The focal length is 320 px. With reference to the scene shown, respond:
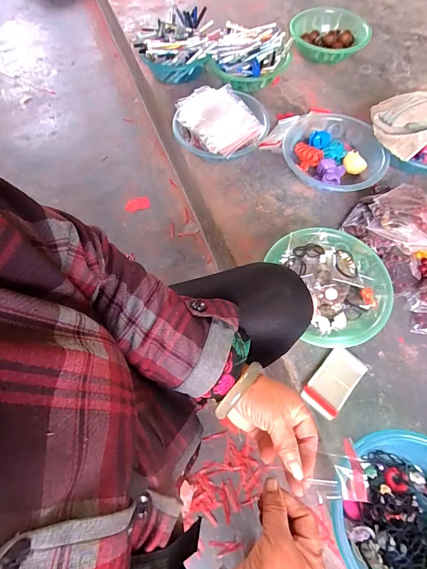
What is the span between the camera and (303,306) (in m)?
0.41

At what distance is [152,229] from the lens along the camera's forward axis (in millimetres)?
982

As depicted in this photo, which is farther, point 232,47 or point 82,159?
point 82,159

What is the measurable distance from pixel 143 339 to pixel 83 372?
123mm

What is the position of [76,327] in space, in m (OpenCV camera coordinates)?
(-0.103, 0.032, 0.240)

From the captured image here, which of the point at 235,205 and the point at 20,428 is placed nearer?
the point at 20,428

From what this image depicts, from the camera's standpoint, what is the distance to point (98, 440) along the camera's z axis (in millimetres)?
211

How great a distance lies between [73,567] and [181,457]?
0.20 m

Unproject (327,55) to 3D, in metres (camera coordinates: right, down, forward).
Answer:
(0.335, -0.674, 0.925)

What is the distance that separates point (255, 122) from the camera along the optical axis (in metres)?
0.75

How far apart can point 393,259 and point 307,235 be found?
184 mm

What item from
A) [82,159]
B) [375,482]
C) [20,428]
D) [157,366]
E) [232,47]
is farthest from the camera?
[82,159]

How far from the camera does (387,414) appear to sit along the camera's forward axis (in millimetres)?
596

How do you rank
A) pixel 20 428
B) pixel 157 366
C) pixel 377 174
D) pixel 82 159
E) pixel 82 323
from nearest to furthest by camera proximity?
pixel 20 428
pixel 82 323
pixel 157 366
pixel 377 174
pixel 82 159

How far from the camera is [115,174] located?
1.08 m

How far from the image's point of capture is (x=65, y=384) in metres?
0.21

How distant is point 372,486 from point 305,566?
0.30m

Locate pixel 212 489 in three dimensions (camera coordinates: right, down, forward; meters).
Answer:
(-0.004, 0.431, 0.708)

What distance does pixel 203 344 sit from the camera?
352 millimetres

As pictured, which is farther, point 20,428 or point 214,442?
point 214,442

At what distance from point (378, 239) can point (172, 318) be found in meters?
0.51

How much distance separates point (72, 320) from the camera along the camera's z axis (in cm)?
23.6

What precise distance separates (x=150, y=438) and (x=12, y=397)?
159 mm
